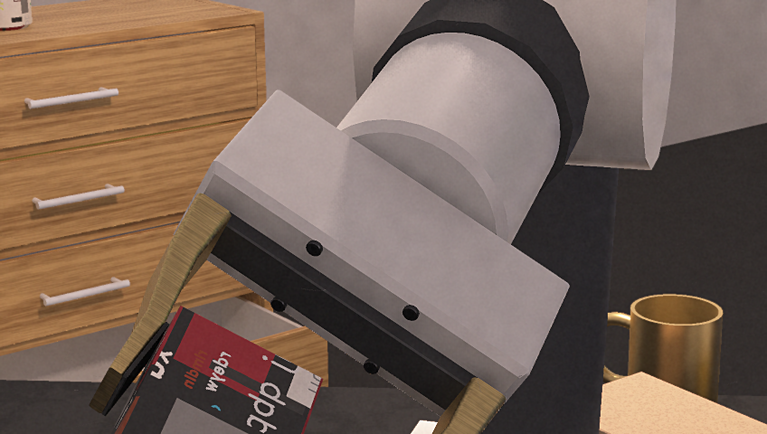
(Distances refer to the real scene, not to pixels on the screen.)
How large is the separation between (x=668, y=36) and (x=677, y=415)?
45.8 cm

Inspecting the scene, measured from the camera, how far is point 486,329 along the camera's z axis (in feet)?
1.46

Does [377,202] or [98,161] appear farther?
[98,161]

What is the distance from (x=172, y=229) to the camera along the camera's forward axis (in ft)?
7.83

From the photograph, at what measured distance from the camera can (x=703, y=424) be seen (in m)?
1.00

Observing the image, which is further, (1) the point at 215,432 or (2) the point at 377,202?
(2) the point at 377,202

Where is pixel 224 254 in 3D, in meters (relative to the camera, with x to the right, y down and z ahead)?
(-0.047, 0.011, 0.450)

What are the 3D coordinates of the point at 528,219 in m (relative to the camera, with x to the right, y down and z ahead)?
(0.071, 0.001, 0.738)

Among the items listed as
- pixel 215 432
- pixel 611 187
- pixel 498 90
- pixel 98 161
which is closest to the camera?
pixel 215 432

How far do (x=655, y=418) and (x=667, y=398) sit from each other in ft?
0.12

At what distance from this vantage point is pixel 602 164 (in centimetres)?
58.8

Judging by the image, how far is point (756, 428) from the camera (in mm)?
992

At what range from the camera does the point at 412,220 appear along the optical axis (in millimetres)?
464

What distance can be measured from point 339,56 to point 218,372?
11.406ft

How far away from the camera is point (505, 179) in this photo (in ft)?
1.58

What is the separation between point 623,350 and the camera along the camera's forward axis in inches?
120.66

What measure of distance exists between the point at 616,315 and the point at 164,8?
4.797 feet

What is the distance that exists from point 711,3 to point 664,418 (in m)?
3.84

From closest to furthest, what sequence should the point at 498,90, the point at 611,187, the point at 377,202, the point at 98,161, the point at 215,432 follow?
the point at 215,432 → the point at 377,202 → the point at 498,90 → the point at 611,187 → the point at 98,161

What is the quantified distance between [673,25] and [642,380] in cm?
49.1

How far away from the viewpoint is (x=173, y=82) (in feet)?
7.64

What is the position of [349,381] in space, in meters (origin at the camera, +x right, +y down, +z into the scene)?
(-0.066, 0.317, 2.924)

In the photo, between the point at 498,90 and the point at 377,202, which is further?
the point at 498,90
